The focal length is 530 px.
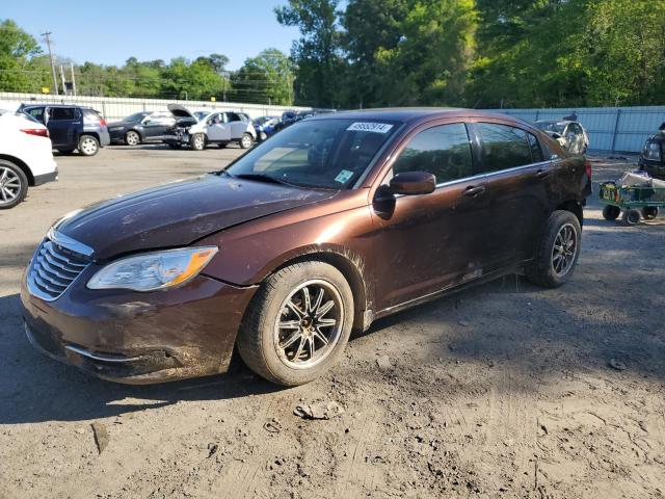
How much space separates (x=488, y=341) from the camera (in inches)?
150

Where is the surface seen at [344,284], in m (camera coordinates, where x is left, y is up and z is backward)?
(-0.07, -0.21, -3.20)

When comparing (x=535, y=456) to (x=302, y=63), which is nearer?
(x=535, y=456)

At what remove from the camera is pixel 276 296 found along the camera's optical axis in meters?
2.87

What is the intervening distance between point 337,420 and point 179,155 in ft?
63.6

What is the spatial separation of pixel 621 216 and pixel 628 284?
4018 mm

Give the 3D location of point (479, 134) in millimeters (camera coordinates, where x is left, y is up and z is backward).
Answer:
(-1147, 896, -4137)

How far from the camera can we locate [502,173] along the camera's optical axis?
421cm

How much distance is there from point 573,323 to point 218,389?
276 cm

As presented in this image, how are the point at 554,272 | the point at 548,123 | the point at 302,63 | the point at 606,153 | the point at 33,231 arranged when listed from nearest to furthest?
the point at 554,272 < the point at 33,231 < the point at 548,123 < the point at 606,153 < the point at 302,63

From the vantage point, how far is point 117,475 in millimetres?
2396

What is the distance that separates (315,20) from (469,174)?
75387 millimetres

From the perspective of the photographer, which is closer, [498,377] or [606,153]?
[498,377]

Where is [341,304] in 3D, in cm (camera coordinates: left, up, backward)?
(-5, -33, -321)

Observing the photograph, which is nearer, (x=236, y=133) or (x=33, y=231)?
(x=33, y=231)

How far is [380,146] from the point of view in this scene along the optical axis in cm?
357

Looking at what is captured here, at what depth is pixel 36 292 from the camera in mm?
2887

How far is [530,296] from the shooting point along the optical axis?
4730 millimetres

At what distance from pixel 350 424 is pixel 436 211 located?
5.25ft

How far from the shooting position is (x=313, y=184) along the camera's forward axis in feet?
11.5

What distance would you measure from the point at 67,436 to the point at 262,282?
1.24m

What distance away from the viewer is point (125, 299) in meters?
2.59

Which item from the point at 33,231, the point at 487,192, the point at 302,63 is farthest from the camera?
the point at 302,63
